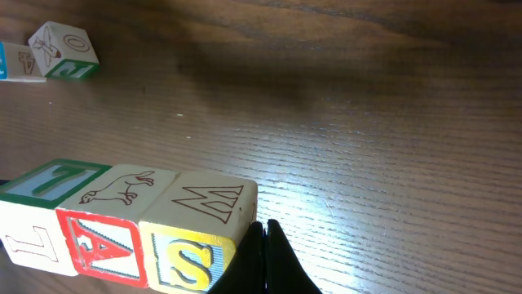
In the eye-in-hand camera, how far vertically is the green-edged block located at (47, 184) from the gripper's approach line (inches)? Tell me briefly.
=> Moving 0.7 inches up aligns it.
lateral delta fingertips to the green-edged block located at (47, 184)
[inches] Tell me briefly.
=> Approximately 3.1 inches left.
